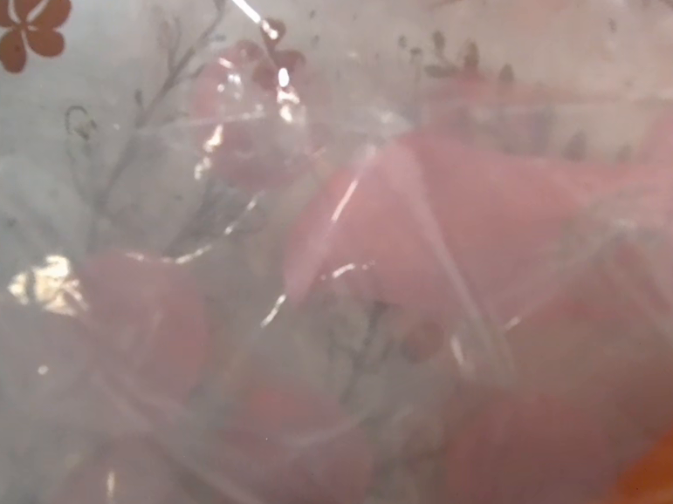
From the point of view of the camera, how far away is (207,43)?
0.348 ft

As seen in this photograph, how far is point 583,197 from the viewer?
10.5 centimetres

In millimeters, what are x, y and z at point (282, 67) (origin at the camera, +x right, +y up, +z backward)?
(-10, 32, -106)

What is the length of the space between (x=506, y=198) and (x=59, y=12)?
0.09 metres

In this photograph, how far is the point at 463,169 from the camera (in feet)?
0.34

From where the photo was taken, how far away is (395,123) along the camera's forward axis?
10.5 centimetres

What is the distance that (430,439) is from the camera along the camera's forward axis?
0.331 feet

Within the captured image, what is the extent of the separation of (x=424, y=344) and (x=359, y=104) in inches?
1.64

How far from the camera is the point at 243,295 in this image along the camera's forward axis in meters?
0.10

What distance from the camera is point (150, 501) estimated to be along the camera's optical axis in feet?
0.33

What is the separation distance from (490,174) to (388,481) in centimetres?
5.2

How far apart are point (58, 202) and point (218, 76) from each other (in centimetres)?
3.6

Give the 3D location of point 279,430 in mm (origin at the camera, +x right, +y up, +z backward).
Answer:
(-10, -28, -101)

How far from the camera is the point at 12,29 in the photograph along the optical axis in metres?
0.11

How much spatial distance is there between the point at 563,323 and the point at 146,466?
0.245 ft

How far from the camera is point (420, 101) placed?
106 mm

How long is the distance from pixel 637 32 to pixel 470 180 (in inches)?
1.54

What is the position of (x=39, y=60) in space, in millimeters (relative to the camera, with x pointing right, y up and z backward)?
(-55, 33, -106)
